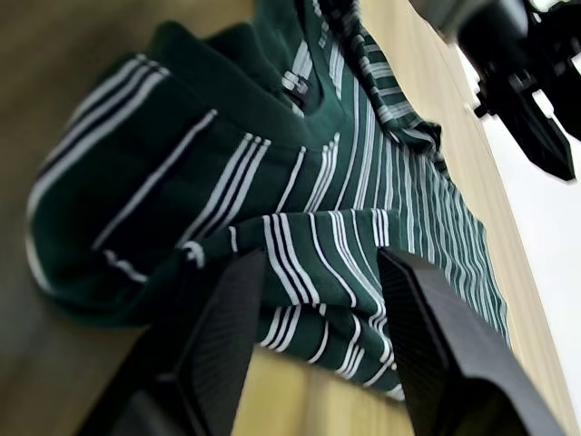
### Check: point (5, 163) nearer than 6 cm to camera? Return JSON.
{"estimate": false}

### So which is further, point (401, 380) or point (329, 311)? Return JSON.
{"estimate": "point (329, 311)"}

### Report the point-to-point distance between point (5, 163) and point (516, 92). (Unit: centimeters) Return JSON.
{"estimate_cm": 29.7}

